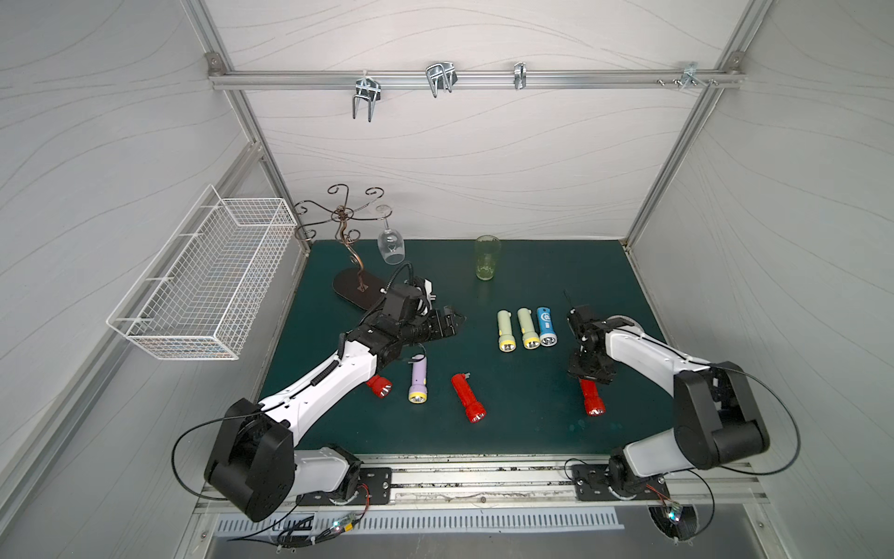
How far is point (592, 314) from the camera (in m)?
0.76
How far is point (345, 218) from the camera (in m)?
0.86
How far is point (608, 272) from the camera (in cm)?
116.3
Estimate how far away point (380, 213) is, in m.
0.84
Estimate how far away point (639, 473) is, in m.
0.63
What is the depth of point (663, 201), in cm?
110.0
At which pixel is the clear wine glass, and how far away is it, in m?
(391, 242), 0.915 m
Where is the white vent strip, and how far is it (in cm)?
(492, 521), 71.4 cm
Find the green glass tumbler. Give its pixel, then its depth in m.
(488, 250), 1.080 m
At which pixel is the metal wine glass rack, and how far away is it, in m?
(342, 215), 0.859 m
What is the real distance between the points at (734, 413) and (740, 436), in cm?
3.3
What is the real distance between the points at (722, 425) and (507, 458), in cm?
50.1
